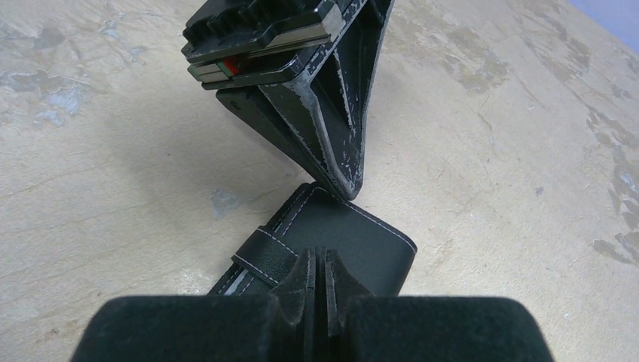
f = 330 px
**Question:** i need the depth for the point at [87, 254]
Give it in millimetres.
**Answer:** Approximately 156 mm.

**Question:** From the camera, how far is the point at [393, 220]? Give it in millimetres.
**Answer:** Approximately 209 mm.

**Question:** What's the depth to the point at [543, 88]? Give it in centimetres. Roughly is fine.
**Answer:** Approximately 32 cm.

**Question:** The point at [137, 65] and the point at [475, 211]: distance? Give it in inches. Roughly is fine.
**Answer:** Approximately 10 in.

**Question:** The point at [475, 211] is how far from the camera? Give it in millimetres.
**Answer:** Approximately 229 mm.

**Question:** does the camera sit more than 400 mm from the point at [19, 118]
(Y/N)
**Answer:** N.

